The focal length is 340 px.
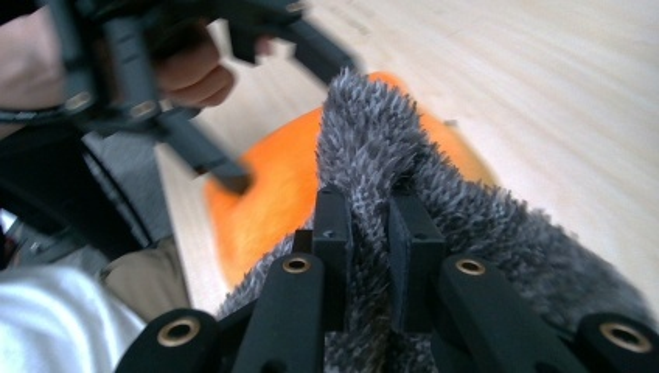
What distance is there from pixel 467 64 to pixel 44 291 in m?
0.448

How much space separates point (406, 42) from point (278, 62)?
143 millimetres

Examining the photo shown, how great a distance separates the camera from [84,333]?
0.919ft

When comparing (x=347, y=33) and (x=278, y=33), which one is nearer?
(x=278, y=33)

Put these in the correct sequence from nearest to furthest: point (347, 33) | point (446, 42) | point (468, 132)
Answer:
point (468, 132) < point (446, 42) < point (347, 33)

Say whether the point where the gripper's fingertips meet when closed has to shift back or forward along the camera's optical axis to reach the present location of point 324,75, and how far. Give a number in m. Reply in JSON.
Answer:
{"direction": "forward", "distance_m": 0.053}

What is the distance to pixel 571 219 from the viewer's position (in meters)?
0.213

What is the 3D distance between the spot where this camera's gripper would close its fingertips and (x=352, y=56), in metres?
0.076

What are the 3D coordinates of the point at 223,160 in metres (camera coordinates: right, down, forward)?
(-0.040, -0.010, 0.126)

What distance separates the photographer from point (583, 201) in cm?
21.8

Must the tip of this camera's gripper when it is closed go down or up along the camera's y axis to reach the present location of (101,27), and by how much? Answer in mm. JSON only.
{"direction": "up", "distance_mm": 74}

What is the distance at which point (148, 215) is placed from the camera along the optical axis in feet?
4.093

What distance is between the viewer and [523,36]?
32.5 centimetres

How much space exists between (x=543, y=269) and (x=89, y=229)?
1.799 feet

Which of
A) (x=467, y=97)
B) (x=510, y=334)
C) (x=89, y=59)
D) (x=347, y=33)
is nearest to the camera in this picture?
(x=510, y=334)

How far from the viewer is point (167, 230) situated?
3.893 ft

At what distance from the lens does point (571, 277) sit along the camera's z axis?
8.2 cm

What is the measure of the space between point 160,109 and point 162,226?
1.212 meters

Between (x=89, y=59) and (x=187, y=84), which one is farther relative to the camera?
(x=187, y=84)

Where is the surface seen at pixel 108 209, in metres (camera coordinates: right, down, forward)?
(-0.305, 0.031, 0.463)

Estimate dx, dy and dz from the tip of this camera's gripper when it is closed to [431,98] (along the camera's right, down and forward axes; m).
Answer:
(0.083, -0.085, 0.190)

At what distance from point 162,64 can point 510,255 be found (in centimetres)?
18.7

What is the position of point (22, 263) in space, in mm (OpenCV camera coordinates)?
(-1118, 281, 1224)

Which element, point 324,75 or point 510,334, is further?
point 324,75

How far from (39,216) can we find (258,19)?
4.833 feet

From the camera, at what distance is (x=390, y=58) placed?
34.9cm

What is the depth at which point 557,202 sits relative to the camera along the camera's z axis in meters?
0.221
